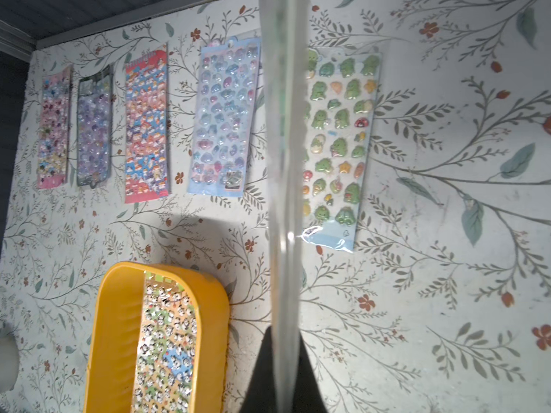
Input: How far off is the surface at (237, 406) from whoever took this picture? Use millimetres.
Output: 292 mm
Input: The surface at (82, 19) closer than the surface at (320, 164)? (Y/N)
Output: N
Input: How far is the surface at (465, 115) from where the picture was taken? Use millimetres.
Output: 205 mm
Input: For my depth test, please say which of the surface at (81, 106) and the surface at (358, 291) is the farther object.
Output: the surface at (81, 106)
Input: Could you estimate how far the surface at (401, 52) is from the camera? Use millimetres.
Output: 231 mm
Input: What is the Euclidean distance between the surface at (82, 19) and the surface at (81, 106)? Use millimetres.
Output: 183 mm
